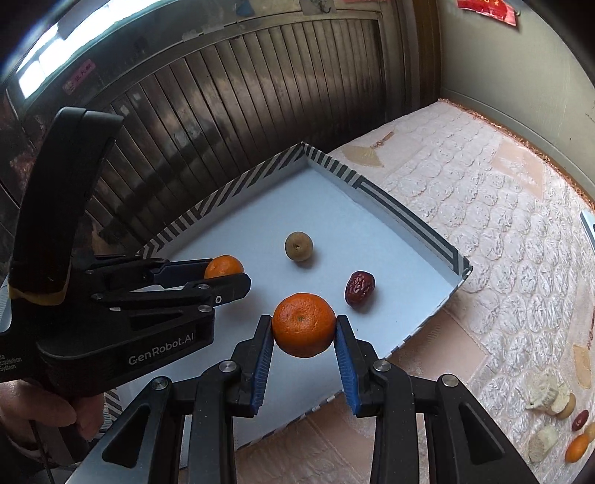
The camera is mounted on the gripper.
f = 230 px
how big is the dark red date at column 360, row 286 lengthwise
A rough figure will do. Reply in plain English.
The overall length of the dark red date at column 360, row 286 works out to 27 mm.
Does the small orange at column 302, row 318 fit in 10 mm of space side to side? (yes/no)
no
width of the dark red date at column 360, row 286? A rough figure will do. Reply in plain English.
The estimated width of the dark red date at column 360, row 286 is 19 mm.
